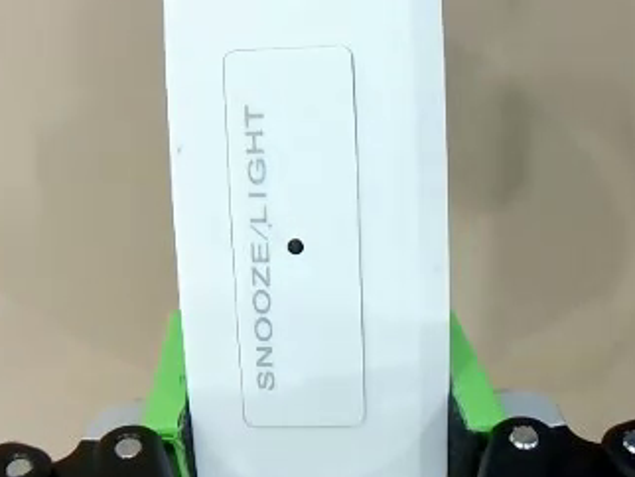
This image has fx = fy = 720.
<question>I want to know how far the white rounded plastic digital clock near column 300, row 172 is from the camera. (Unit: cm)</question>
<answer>The white rounded plastic digital clock near column 300, row 172 sits about 11.5 centimeters away.</answer>
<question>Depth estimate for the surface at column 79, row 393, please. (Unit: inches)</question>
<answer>8.1 inches or so.</answer>
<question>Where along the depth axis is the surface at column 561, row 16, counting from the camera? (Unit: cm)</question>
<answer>20.5 centimeters or so.</answer>
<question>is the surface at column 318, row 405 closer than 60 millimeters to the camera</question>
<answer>no</answer>
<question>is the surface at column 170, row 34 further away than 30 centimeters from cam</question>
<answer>no</answer>
